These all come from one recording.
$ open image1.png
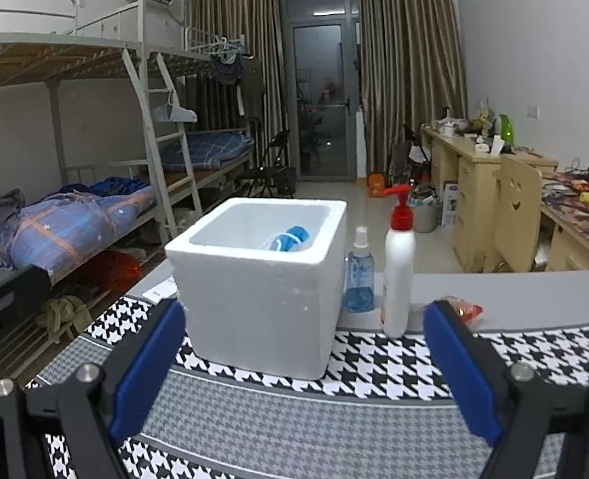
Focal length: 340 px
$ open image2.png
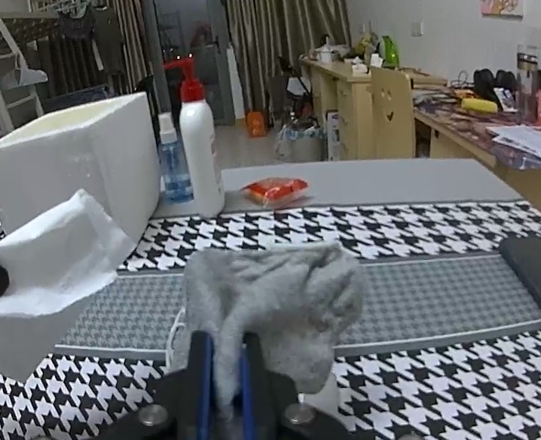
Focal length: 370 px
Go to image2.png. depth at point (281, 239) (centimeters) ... 40.7
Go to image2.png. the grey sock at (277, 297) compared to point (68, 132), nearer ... grey sock at (277, 297)
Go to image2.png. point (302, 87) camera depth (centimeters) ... 307.1
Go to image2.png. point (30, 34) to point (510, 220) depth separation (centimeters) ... 214.9
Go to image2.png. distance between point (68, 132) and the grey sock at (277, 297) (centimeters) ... 29.3
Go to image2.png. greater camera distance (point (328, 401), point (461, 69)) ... point (461, 69)
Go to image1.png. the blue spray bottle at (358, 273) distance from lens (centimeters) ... 46.2
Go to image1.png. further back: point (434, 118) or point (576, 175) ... point (434, 118)
